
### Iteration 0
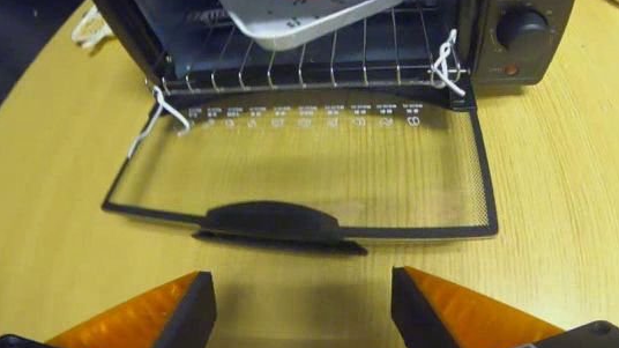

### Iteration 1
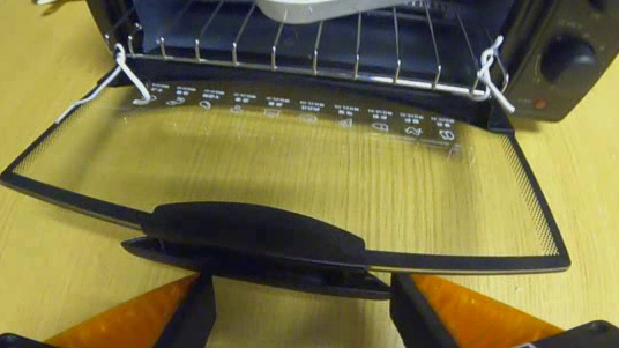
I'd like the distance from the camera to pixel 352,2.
0.206 m.
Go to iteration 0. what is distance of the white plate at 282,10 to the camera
0.265 m.
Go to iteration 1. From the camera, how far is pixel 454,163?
0.225 m.
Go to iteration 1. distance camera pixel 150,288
0.181 m.
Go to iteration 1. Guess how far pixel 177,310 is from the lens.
0.120 m.
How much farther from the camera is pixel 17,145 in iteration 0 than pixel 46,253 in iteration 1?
0.199 m.
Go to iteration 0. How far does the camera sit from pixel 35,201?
0.325 m.
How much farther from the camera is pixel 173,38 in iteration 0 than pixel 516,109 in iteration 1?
0.077 m.
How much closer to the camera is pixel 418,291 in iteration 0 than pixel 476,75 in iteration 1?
0.064 m.
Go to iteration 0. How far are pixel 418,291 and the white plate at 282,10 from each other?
0.244 m.
